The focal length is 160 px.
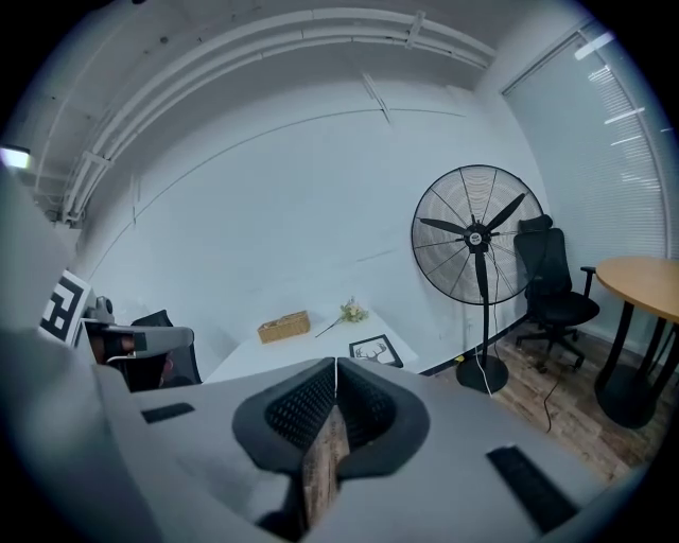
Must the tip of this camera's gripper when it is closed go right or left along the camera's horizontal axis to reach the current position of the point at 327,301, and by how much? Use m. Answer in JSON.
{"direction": "left", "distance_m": 0.078}

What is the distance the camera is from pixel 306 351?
2.183 feet

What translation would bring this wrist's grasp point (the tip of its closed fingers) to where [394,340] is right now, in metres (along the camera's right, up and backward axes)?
(0.205, -0.193, -0.449)

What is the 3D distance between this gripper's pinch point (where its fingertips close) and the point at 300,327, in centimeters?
81.4

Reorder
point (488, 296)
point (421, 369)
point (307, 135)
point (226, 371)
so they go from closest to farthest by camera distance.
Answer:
point (226, 371) < point (488, 296) < point (307, 135) < point (421, 369)

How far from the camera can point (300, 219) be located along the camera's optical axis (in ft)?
3.049

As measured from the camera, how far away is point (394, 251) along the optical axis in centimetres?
96.9

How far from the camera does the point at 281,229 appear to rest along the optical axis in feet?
3.054

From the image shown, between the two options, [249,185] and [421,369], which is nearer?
[249,185]

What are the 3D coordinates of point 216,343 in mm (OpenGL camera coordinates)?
(-947, -521, -990)

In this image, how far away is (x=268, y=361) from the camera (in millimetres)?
647

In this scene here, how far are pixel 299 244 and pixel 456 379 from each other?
1.500 metres

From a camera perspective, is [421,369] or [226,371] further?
[421,369]

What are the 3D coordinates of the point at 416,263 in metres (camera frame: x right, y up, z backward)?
(0.491, 0.074, -0.982)

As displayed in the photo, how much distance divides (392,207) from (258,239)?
866 millimetres

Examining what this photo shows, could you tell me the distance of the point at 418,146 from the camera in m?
0.901

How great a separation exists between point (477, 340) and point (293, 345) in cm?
146.9

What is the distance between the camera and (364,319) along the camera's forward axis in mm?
829

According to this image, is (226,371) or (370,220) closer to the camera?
(226,371)

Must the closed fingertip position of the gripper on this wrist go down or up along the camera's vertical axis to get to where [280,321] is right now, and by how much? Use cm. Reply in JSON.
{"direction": "down", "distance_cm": 21.8}

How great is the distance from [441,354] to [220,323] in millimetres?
1697

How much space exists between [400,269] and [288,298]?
73.5 centimetres

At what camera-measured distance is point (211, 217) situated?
0.901 metres

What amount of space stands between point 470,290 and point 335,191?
1.013 m

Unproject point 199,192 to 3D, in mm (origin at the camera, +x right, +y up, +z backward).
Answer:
(-1036, 608, -873)

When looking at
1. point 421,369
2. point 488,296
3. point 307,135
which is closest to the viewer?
point 488,296

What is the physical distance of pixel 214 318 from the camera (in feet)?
3.189
